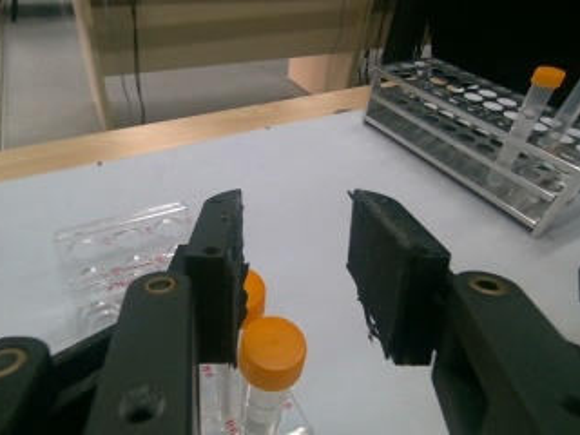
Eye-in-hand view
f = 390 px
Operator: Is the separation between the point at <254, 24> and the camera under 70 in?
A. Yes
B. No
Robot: A. Yes
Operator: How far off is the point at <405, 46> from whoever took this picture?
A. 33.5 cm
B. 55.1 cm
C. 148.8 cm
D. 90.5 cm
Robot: C. 148.8 cm
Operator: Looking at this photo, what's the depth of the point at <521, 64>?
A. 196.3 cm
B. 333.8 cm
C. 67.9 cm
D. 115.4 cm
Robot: D. 115.4 cm
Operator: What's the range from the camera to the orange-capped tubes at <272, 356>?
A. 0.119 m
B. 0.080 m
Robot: A. 0.119 m
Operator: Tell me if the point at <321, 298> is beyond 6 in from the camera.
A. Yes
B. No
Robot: A. Yes
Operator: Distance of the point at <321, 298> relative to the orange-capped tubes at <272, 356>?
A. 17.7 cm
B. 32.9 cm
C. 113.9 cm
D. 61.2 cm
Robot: A. 17.7 cm
